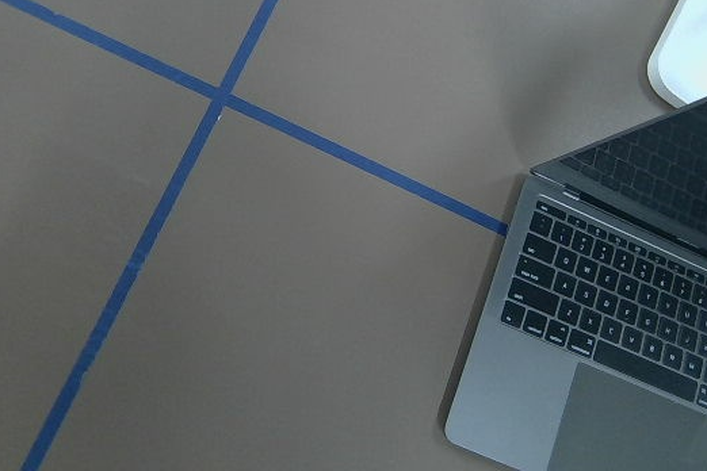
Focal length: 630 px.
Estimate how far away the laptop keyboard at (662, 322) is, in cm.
52.2
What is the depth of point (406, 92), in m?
0.508
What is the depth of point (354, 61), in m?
0.504
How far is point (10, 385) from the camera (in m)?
0.411
